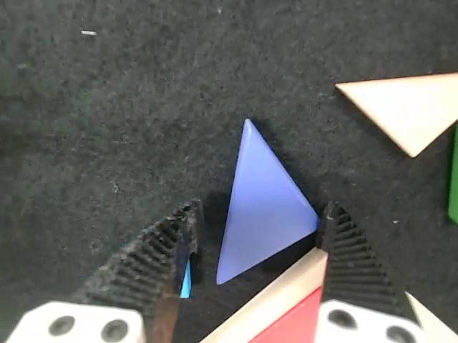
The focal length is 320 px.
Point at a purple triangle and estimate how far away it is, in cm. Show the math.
Position in the image: (260, 194)
Endpoints: (230, 201), (318, 217)
Size in pixels = sqrt((318 - 230)^2 + (217 - 201)^2) = 89 px
Physical size ≈ 3.3 cm
Depth = focal length * physical size / size in pixels = 320 * 3.3 / 89 = 11.9 cm
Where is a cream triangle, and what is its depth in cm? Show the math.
Position in the image: (408, 108)
Endpoints: (396, 78), (403, 150)
Size in pixels = sqrt((403 - 396)^2 + (150 - 78)^2) = 72 px
Physical size ≈ 2.5 cm
Depth = focal length * physical size / size in pixels = 320 * 2.5 / 72 = 11.1 cm
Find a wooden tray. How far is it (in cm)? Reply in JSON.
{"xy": [286, 297], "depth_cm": 13.6}
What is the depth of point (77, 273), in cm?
14.2
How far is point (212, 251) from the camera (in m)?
0.14
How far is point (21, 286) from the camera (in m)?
0.14
